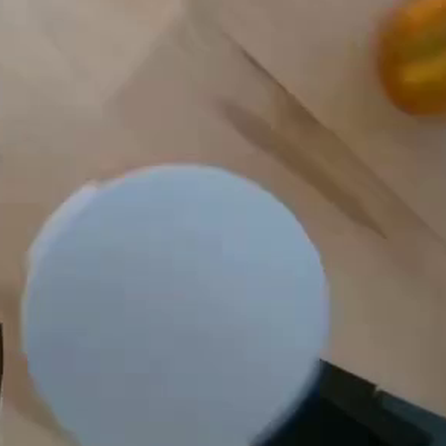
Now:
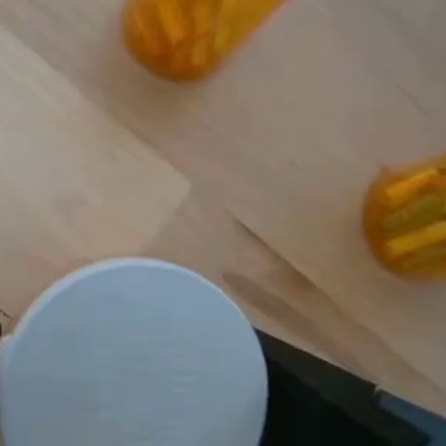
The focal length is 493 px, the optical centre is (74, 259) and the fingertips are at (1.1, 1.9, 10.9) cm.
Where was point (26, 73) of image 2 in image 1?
out of view
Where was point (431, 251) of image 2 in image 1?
out of view
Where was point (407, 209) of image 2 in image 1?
[427, 31]
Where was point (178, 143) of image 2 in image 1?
out of view
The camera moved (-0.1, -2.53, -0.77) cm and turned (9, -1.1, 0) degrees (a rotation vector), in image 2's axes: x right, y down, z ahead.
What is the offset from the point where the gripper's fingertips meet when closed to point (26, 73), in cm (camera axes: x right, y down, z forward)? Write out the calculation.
In image 1: out of view, so can't triangulate
Estimated depth ≈ 14.9 cm
Right of the camera = (x - centre x) · depth / focal length = (26 - 74) · 14.9 / 493 = -1.5 cm
Down from the camera = (y - centre y) · depth / focal length = (73 - 259) · 14.9 / 493 = -5.6 cm
From the fingertips = (right, down, depth) - fingertips = (-1.5, -5.6, 14.9) - (1.1, 1.9, 10.9) = (-2.6, -7.5, 4.0) cm
Between the fingers? no
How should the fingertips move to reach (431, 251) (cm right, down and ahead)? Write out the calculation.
In image 1: out of view, so can't triangulate
Estimated depth ≈ 13.9 cm
Right of the camera = (x - centre x) · depth / focal length = (431 - 74) · 13.9 / 493 = 10.1 cm
Down from the camera = (y - centre y) · depth / focal length = (251 - 259) · 13.9 / 493 = -0.2 cm
From the fingertips = (right, down, depth) - fingertips = (10.1, -0.2, 13.9) - (1.1, 1.9, 10.9) = (9.0, -2.1, 3.0) cm
Between the fingers? no
